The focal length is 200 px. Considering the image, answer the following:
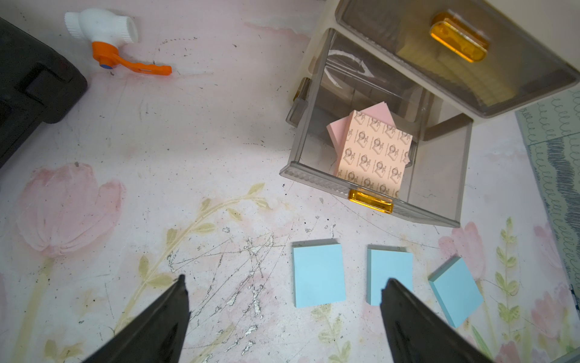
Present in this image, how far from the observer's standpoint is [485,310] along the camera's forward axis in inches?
14.35

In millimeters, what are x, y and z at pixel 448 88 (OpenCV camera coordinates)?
(163, -82, 203)

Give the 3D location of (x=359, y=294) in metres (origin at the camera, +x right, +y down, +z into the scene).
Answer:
(0.115, 0.172, 0.318)

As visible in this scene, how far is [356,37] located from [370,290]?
1.042 ft

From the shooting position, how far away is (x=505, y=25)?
143 millimetres

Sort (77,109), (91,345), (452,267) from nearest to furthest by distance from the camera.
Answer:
(91,345), (77,109), (452,267)

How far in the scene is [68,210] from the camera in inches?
9.92

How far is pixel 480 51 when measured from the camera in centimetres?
15.8

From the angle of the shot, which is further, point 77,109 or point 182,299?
point 77,109

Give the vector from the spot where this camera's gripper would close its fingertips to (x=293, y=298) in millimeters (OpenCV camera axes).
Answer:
(10, 114, 200)

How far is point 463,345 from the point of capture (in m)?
0.061

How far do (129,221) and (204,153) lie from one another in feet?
0.414

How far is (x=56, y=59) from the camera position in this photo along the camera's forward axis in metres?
0.229

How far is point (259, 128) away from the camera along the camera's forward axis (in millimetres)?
327

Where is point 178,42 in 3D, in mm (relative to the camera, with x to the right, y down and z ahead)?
(-169, -199, 321)

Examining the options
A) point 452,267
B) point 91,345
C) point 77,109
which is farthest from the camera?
point 452,267

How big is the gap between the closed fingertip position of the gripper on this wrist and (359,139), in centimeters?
17.5

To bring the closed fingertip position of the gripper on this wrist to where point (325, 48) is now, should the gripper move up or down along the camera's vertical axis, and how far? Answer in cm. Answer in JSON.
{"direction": "up", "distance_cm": 16.7}

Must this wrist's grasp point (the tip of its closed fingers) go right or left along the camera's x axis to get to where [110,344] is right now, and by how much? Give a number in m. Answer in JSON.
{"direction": "left", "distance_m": 0.054}

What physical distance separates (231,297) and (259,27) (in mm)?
408

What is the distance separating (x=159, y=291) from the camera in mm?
259

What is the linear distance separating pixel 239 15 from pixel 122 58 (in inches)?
7.68

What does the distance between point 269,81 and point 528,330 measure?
0.636 metres

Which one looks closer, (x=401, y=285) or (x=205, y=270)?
(x=401, y=285)

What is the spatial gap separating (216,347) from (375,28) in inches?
14.95

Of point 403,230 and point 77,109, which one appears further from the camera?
point 403,230

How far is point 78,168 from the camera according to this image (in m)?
0.262
